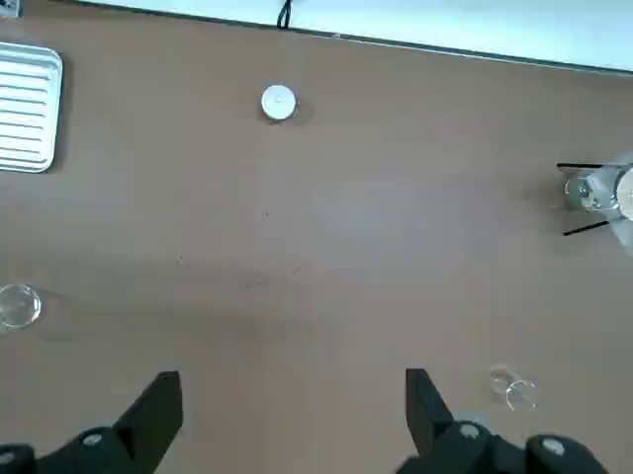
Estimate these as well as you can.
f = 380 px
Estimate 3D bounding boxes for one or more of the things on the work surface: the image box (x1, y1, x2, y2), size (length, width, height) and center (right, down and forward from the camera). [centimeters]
- clear glass cup: [565, 168, 619, 212], [6.1, 3.9, 11.0], [40.2, -6.6, 58.0] cm

